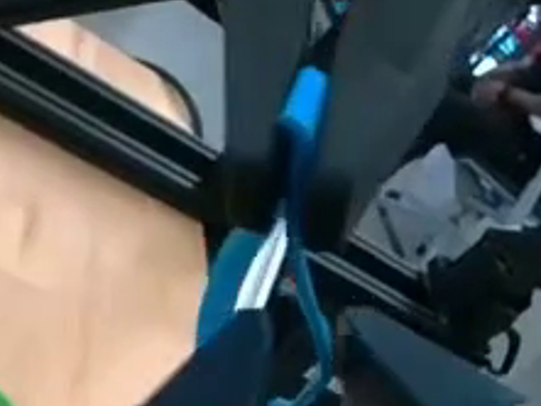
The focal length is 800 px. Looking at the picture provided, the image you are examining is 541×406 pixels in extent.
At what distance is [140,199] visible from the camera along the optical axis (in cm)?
50.4

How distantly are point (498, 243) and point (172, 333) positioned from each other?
0.31m

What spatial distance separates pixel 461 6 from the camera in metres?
0.08

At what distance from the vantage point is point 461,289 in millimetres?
640

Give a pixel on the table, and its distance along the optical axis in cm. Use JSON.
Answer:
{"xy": [96, 282], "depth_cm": 41.7}

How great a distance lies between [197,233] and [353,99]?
44.7 cm

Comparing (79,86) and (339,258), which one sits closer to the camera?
(79,86)

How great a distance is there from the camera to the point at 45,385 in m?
0.34

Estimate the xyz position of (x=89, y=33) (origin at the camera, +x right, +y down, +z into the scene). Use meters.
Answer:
(-0.139, -0.130, 0.601)

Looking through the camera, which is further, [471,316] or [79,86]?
[471,316]

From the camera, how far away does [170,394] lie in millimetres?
77

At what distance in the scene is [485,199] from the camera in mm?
3014

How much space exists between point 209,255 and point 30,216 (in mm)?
134

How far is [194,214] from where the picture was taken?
20.94 inches

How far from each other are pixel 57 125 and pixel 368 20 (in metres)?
0.42

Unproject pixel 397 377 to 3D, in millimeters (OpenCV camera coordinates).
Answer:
(13, 18, 82)

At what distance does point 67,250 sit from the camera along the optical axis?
417 mm
